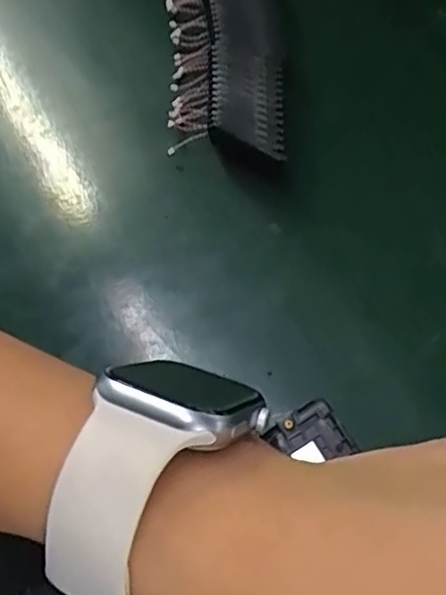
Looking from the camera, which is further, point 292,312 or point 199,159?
point 199,159

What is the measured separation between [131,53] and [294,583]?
0.41 meters

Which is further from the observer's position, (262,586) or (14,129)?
(14,129)

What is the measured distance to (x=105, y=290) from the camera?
10.34 inches

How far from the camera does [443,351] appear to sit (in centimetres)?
24.3

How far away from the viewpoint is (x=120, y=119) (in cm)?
29.3

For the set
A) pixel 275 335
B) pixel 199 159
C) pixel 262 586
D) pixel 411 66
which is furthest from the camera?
pixel 411 66

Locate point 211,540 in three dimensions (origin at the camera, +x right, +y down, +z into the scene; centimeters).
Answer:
(-0.3, 5.4, 13.8)

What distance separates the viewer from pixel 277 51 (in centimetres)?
27.4

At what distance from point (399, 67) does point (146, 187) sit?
0.15 m

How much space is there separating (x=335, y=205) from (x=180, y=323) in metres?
0.09

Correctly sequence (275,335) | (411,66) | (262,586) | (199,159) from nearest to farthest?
(262,586), (275,335), (199,159), (411,66)

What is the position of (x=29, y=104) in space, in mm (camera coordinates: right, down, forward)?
(-98, -98, 307)

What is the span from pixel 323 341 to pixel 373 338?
20mm

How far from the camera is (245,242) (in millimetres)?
271

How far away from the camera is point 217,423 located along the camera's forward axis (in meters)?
0.15

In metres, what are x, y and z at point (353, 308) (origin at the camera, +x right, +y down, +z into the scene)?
(0.055, 0.005, 0.255)

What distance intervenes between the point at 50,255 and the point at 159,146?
0.240ft

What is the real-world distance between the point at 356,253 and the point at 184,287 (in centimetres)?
7.6

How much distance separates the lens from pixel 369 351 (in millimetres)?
247

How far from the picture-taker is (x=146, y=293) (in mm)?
260

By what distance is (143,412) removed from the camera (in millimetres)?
149

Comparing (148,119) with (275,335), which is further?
(148,119)
